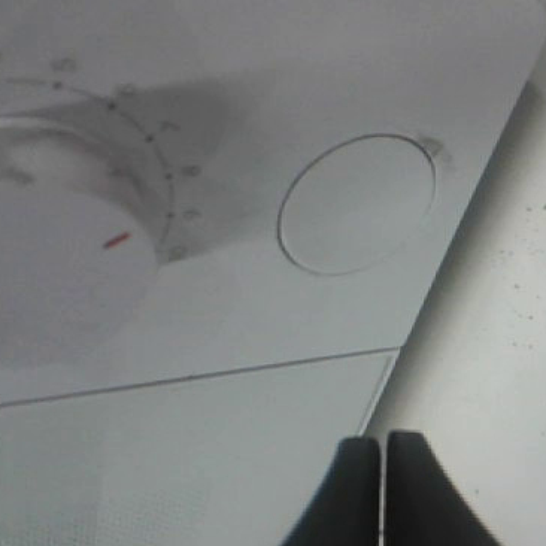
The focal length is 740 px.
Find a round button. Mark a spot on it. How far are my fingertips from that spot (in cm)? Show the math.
Where the fingertips would meet: pixel (373, 490), depth ≈ 12.0 cm
Round button: pixel (24, 248), depth ≈ 10.0 cm
Ahead = object depth - fingertip depth = 10.0 - 12.0 = -2.0 cm
Right of the fingertips ≈ -4.7 cm
Down from the fingertips ≈ -3.8 cm
Distance = √(ahead² + right² + down²) = √((-2.0)² + (-4.7)² + (-3.8)²) = 6.4 cm
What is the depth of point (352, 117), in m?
0.127
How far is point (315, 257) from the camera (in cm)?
14.6
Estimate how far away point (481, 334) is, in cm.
18.5
